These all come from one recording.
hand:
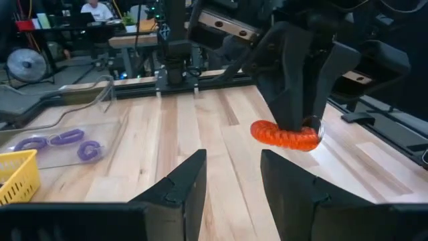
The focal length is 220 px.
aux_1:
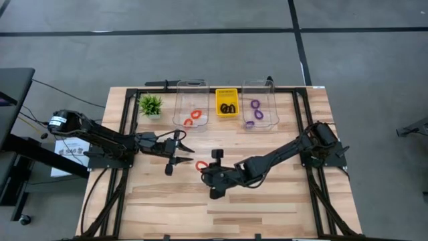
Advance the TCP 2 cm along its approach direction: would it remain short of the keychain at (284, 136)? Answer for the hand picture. Yes.
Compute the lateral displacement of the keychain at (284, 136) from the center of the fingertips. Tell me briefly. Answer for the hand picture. Something like 3.7 cm right.
